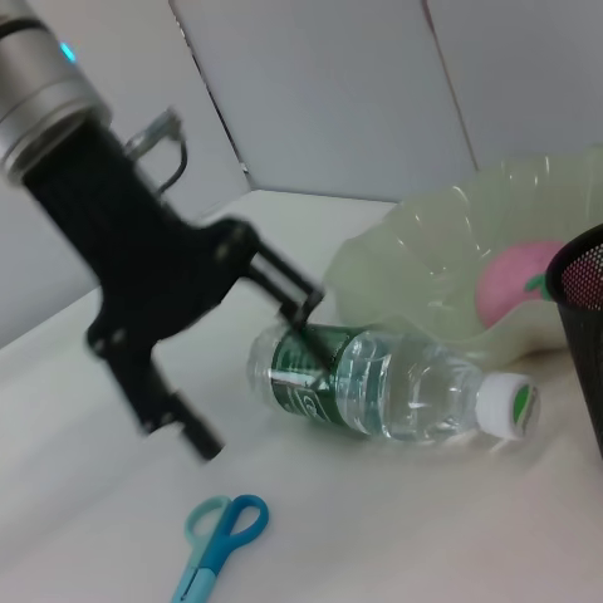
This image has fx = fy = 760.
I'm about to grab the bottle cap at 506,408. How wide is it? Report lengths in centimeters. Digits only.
3.0

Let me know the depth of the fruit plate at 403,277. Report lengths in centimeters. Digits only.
55.4

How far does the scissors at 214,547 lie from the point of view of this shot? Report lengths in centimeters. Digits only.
42.1

